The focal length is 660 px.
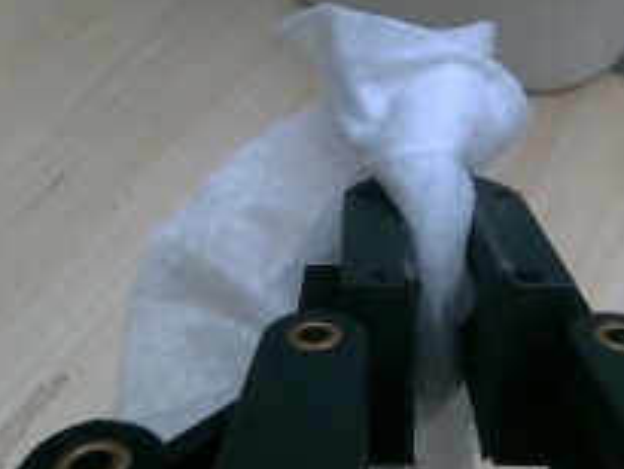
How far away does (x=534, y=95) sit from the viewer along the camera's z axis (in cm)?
26.8

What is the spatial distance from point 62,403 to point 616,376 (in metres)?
0.18

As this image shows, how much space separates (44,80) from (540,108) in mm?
209

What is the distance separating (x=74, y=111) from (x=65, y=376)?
115mm

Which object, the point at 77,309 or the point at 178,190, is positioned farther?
the point at 178,190

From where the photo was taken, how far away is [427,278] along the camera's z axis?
0.09 metres

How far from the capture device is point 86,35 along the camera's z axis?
300 mm

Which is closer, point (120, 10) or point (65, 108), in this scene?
point (65, 108)

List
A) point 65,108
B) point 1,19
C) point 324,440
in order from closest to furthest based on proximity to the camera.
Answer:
point 324,440 → point 65,108 → point 1,19

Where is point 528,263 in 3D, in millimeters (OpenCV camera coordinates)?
(26, 3, 79)

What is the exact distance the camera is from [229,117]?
267 millimetres

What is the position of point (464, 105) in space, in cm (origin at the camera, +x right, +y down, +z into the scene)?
(2.6, -2.2, 10.9)

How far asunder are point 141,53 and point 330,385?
0.26 m

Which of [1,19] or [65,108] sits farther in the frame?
[1,19]

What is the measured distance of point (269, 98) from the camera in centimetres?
27.2

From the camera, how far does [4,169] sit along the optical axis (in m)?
0.26

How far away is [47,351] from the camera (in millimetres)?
213

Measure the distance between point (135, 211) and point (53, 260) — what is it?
31 millimetres

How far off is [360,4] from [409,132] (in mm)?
186

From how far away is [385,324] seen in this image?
78mm

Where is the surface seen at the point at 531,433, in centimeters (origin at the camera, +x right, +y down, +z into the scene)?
(2.7, 2.4, 7.9)

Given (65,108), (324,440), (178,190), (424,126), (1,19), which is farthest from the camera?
(1,19)

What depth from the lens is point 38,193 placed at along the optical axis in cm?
24.9
